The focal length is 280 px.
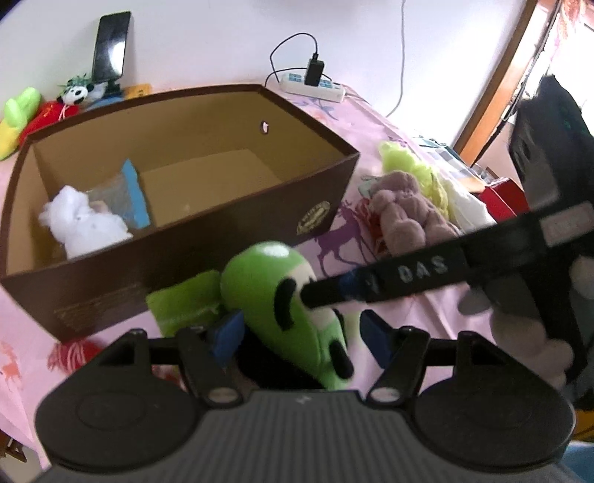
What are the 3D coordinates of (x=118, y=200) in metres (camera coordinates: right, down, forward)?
(-0.214, -0.053, 0.262)

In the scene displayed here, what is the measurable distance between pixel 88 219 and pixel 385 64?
0.96m

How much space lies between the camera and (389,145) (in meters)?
0.40

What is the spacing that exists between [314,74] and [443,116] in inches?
35.43

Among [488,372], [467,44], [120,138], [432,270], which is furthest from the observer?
[467,44]

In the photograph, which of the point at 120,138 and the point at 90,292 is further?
the point at 120,138

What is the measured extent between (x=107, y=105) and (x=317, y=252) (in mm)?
302

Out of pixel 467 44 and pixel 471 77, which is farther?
pixel 471 77

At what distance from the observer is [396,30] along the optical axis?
2.171 feet

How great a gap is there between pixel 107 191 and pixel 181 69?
440 millimetres

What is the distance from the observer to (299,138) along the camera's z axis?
1.039ft

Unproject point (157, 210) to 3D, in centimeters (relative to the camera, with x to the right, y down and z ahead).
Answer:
(-17.0, -4.1, 28.6)

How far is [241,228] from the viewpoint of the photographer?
0.20 meters

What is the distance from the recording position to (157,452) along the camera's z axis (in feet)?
0.12

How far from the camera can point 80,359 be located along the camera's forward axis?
143 millimetres

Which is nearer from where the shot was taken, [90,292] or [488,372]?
[488,372]

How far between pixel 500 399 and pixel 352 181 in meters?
0.39

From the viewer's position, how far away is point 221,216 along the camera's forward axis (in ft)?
0.57

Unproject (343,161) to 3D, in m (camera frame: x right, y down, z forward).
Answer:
(0.034, -0.075, 0.237)

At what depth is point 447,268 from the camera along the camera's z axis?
9.7 cm

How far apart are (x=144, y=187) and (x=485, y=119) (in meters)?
1.68

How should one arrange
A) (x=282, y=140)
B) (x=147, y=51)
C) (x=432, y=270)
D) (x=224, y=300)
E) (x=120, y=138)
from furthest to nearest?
(x=147, y=51) > (x=282, y=140) > (x=120, y=138) > (x=224, y=300) > (x=432, y=270)

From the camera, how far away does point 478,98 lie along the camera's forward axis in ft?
3.72
